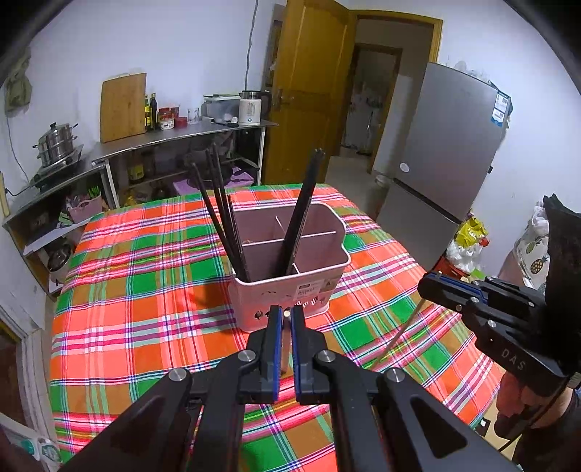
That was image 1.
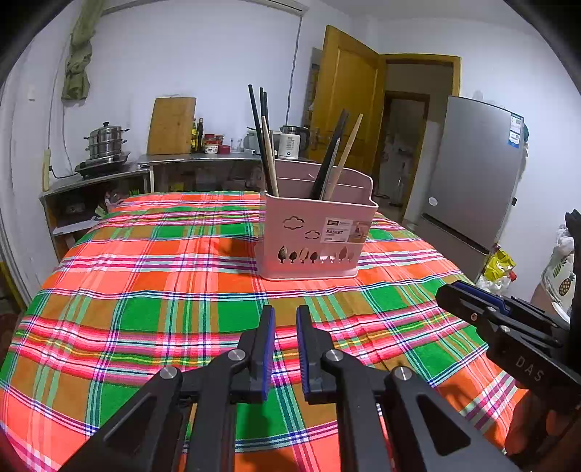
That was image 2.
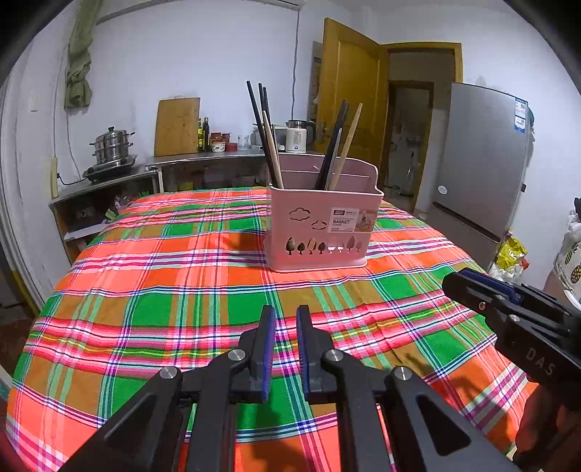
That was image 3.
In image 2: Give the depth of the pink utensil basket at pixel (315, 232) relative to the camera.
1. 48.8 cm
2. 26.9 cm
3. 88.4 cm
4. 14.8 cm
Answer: 2. 26.9 cm
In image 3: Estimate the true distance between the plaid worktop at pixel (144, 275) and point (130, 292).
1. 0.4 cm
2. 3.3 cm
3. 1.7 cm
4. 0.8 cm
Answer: 2. 3.3 cm
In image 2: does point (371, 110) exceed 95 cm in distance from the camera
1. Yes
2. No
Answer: 1. Yes
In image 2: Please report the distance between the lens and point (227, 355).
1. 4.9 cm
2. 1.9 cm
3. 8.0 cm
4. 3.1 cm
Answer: 3. 8.0 cm
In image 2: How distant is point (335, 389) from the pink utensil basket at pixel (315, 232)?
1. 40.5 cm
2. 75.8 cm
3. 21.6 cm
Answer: 3. 21.6 cm
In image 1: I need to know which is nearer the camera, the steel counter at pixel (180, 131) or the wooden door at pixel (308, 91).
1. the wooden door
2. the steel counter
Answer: 2. the steel counter
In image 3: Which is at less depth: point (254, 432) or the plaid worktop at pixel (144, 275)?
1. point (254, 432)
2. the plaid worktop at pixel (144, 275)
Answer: 1. point (254, 432)
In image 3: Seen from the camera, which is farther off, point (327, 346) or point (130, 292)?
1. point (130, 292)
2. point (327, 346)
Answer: 1. point (130, 292)
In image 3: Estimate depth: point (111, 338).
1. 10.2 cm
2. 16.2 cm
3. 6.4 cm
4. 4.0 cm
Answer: 2. 16.2 cm
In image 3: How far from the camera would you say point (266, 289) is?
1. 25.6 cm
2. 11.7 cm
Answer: 1. 25.6 cm
